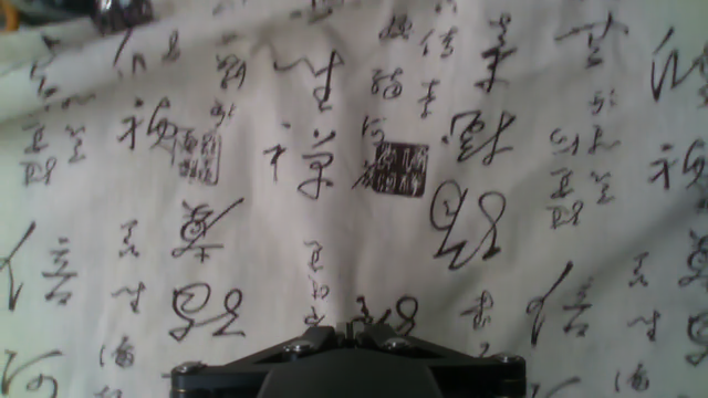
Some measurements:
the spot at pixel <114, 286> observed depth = 28.1 cm
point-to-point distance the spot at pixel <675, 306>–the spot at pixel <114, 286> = 31.7 cm
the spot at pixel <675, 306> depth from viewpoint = 28.5 cm
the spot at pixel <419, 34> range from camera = 28.8 cm
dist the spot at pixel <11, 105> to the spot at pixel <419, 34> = 21.8 cm
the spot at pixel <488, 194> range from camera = 28.6 cm
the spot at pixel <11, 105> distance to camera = 25.3 cm
